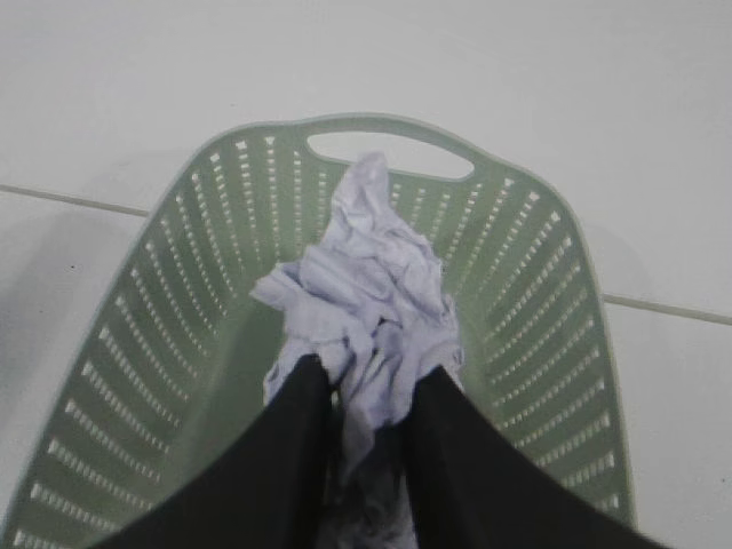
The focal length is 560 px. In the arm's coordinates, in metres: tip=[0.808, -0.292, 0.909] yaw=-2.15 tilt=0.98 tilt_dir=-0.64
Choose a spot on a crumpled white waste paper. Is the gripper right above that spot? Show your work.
Crumpled white waste paper: at (366, 297)
Spot straight below the gripper: (362, 370)
Offset right in the picture ≈ -0.001 m
Offset up in the picture ≈ 0.010 m
Picture right, in the arm's axes = (cos(yaw), sin(yaw)) = (cos(-2.15), sin(-2.15)) = (-0.547, -0.837)
Picture up, in the arm's axes = (-sin(yaw), cos(yaw)) = (0.837, -0.547)
Move = offset right · picture right + offset up · picture up = -0.001 · (-0.547, -0.837) + 0.010 · (0.837, -0.547) = (0.009, -0.005) m
Goal = tip + move = (0.808, -0.292) + (0.009, -0.005) = (0.817, -0.297) m
Length of the move = √(0.009² + (-0.005)²) = 0.010 m
Lined up (within 0.02 m)? 0.010 < 0.02, so yes
